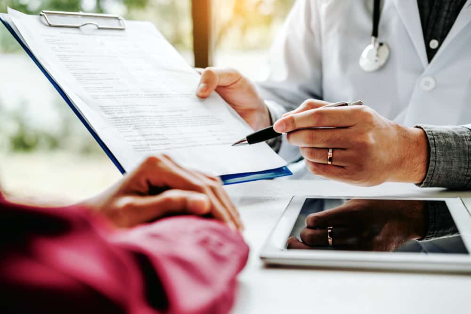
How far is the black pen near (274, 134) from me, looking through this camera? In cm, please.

66.4

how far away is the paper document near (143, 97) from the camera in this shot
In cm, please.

69.4

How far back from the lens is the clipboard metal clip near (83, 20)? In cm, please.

74.3

